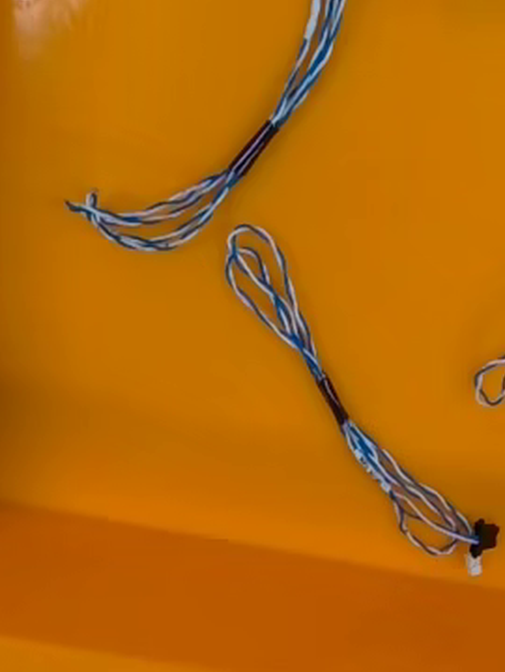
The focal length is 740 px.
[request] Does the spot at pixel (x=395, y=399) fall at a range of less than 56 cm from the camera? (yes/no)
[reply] yes
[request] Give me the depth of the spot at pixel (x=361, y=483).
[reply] 26.9 cm
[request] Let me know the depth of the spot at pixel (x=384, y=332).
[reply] 25.2 cm
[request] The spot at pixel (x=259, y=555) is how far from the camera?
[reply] 28.0 cm
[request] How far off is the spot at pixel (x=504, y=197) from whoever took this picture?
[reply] 23.5 cm
